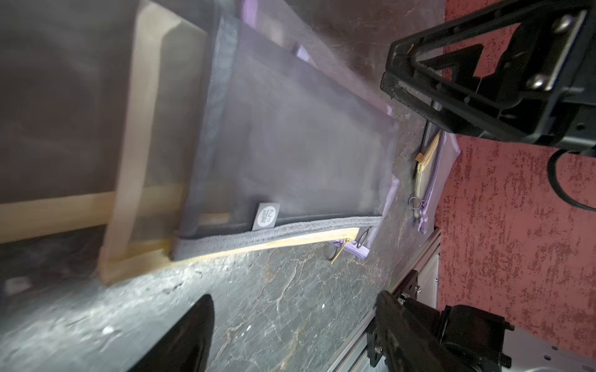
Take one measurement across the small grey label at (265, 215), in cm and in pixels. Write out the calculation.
True size ≈ 2.0 cm
Edge pixels: (262, 228), (270, 203)
Size in pixels = √((270 - 262)² + (228 - 203)²) = 26 px
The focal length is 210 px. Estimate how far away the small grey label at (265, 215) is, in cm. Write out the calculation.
Depth = focal length × true size / size in pixels = 210 × 2.0 / 26 = 16.2 cm
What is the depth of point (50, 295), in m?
0.095
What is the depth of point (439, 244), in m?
0.603
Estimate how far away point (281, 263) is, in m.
0.191
